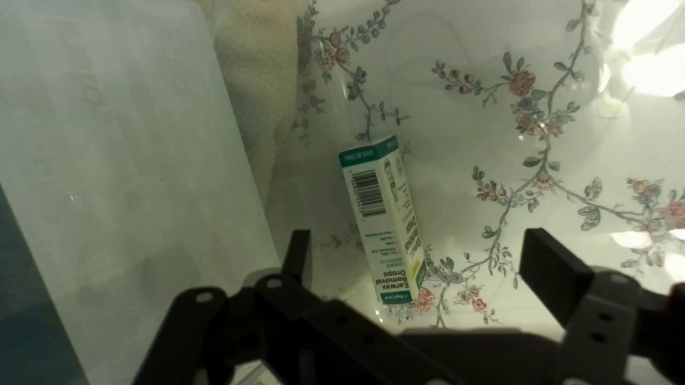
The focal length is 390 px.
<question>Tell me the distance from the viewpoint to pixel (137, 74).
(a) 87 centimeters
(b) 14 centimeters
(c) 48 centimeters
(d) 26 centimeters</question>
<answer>(b) 14 centimeters</answer>
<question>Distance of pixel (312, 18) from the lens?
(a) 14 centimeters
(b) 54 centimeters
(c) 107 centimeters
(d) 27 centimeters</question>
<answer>(d) 27 centimeters</answer>
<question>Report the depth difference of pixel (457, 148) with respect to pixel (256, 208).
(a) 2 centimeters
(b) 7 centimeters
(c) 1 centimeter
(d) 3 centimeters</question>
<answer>(b) 7 centimeters</answer>
